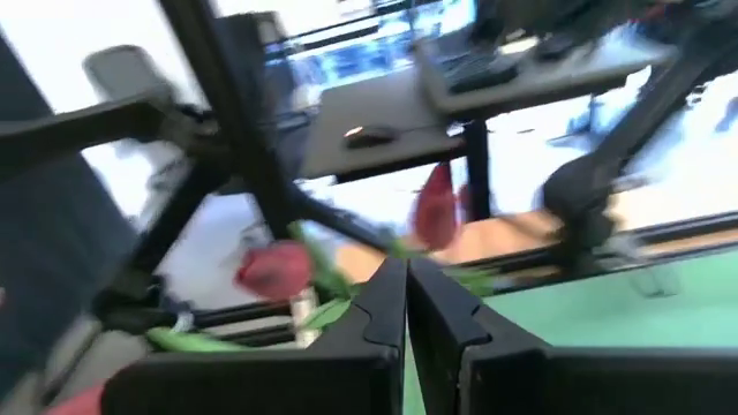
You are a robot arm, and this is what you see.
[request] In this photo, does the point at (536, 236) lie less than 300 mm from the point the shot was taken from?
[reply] No.
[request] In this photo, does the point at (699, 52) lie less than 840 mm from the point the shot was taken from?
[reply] Yes.
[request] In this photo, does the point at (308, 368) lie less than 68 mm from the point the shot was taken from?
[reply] Yes.
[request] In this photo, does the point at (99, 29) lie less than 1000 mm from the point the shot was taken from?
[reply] No.
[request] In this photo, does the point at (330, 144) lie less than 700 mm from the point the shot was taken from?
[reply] No.
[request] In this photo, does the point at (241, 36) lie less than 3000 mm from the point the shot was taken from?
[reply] Yes.
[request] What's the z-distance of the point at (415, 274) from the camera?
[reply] 90 mm.
